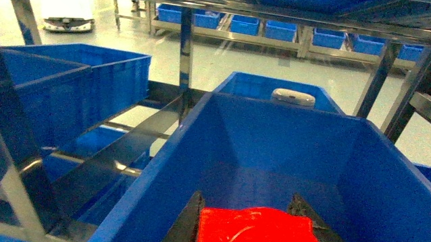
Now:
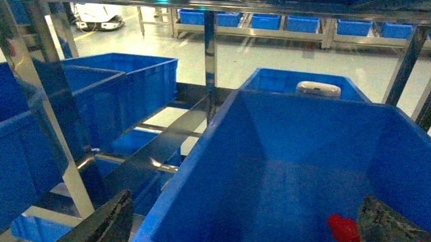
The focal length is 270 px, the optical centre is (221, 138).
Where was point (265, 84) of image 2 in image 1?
[241, 89]
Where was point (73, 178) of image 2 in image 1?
[14, 184]
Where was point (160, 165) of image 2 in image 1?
[124, 168]
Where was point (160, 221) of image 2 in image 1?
out of view
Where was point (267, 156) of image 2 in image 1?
[238, 164]
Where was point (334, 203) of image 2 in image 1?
hidden
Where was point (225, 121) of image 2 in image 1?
[195, 126]
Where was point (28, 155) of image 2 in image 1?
out of view
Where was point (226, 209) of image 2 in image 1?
hidden
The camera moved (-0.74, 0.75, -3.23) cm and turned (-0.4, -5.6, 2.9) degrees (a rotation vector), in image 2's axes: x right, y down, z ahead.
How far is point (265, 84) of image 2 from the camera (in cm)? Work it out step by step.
Same point in image 1: (241, 89)
Lens distortion: small
With the camera's turn undone = (241, 89) rotated by (0.4, 5.6, -2.9) degrees = (265, 85)
Disparity in y = 85 - 84 = 1 px, too small to triangulate
Depth ~ 100.1 cm
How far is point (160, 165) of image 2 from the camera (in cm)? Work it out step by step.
Same point in image 1: (124, 168)
Lens distortion: small
With the camera's turn undone = (124, 168) rotated by (0.4, 5.6, -2.9) degrees = (154, 169)
Disparity in x = 154 - 160 = -6 px, too small to triangulate
Depth ~ 71.1 cm
